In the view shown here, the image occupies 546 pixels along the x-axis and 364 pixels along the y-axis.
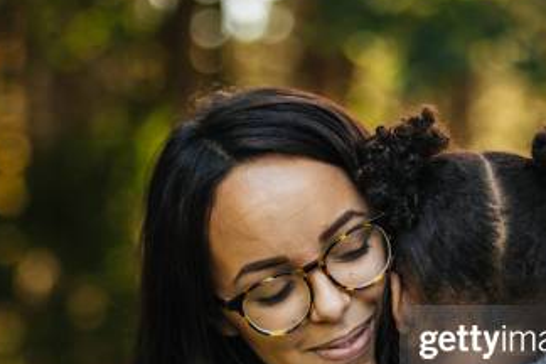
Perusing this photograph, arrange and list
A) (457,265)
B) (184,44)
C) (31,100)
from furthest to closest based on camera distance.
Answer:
(31,100), (184,44), (457,265)

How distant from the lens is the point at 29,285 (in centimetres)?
956

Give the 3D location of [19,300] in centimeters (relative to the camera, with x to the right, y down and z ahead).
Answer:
(-181, 85, 950)

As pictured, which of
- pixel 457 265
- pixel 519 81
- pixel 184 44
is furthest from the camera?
pixel 184 44

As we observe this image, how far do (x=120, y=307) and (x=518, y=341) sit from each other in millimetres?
7187

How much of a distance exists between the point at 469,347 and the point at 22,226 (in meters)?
7.43

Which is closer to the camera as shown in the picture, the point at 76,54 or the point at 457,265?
the point at 457,265

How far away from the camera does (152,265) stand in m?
2.32

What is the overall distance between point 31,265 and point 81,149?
102cm

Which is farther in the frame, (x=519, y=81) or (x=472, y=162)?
(x=519, y=81)

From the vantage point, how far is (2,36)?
970 cm

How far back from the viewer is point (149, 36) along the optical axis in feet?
29.7

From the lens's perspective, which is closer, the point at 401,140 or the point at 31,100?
the point at 401,140

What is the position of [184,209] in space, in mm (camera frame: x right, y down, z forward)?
(-149, 47, 2237)

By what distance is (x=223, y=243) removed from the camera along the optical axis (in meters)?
2.16

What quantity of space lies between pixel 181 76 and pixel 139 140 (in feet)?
2.99

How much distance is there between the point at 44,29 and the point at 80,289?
1798 millimetres

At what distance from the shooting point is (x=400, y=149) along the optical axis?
6.75 ft

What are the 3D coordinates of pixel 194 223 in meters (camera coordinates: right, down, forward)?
(-0.13, 0.07, 2.22)

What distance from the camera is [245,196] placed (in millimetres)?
2116

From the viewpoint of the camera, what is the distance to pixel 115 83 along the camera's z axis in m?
10.1

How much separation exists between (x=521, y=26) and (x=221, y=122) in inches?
157

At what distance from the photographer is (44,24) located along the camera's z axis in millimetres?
9162
